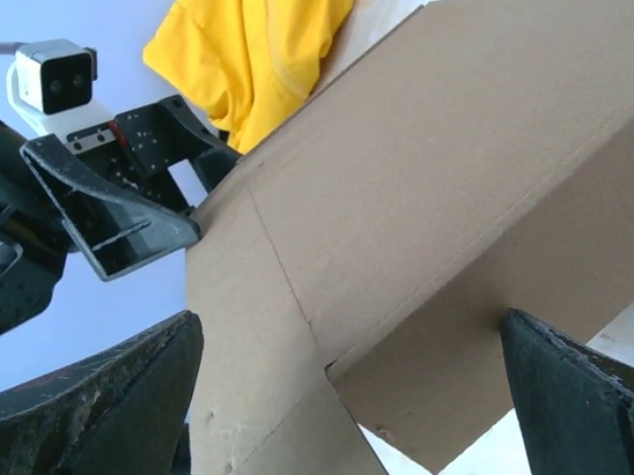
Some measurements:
Which object, the spot at [559, 240] or the spot at [75, 334], has more distance to the camera? Return JSON.

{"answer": "spot at [75, 334]"}

Which object, the spot at [160, 353] or the spot at [193, 118], has more distance to the camera? Return JSON.

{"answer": "spot at [193, 118]"}

Which object, the spot at [627, 195] or the spot at [134, 133], has more distance to the camera? Return JSON.

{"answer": "spot at [134, 133]"}

If I drew a straight line from the spot at [134, 133] to the spot at [559, 240], how long would it be (centimetres)? Return JSON.

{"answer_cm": 33.7}

Report the depth value at the spot at [378, 109]. In centimetres, please. Return JSON.

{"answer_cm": 26.5}

